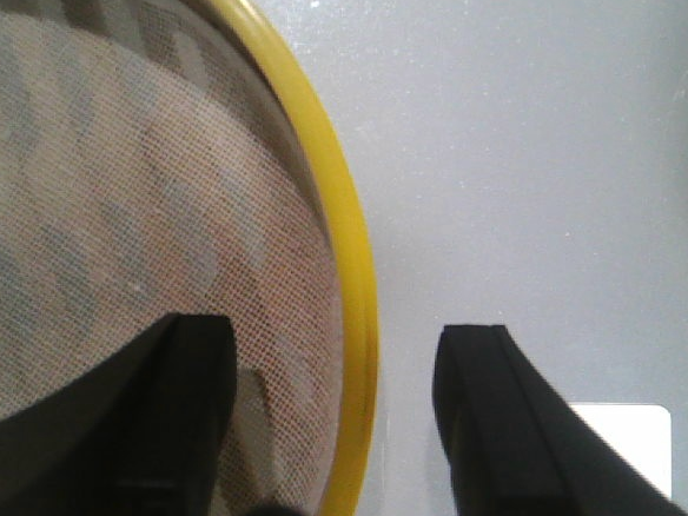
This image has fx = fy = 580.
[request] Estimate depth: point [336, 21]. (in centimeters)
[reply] 17.5
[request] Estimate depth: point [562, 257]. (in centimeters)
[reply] 17.5
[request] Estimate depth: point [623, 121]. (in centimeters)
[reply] 17.5
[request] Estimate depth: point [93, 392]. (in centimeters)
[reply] 8.3
